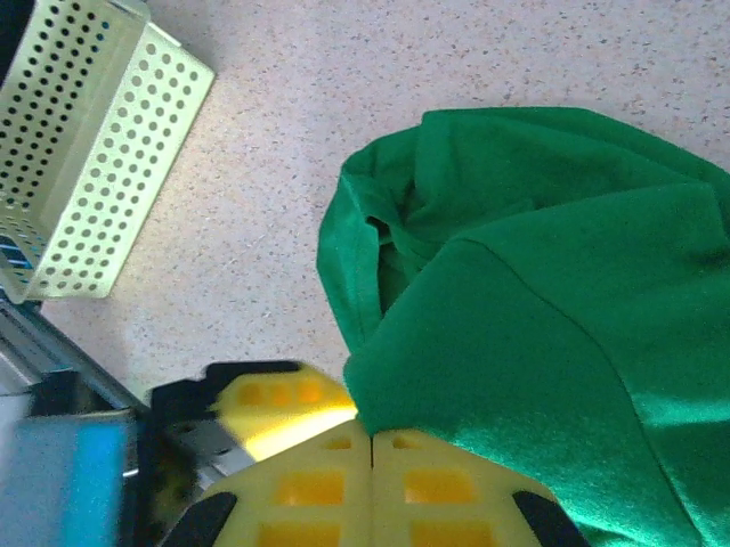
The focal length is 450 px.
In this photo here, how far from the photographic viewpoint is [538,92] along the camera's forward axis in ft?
0.950

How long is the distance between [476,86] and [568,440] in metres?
0.269

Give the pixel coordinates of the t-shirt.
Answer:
[537,342]

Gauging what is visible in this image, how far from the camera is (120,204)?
0.431 m

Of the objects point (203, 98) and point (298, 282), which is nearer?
point (298, 282)

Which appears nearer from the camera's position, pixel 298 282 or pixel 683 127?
pixel 683 127

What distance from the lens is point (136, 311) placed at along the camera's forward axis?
0.456 meters

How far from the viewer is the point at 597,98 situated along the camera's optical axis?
0.273m

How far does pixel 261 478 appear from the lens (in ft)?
0.222

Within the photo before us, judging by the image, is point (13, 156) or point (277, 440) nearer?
point (277, 440)

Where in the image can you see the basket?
(80, 171)

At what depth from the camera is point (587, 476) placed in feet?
0.352

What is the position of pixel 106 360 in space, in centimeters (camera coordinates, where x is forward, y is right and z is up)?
(47.0, -27.6, -8.8)

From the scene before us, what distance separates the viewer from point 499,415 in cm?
10.3

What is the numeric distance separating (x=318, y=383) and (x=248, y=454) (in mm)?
43

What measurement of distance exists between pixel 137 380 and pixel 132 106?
259 mm

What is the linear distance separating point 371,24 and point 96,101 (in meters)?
0.376

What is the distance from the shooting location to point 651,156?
229mm

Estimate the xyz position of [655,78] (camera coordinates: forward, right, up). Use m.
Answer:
(0.259, 0.169, 0.117)
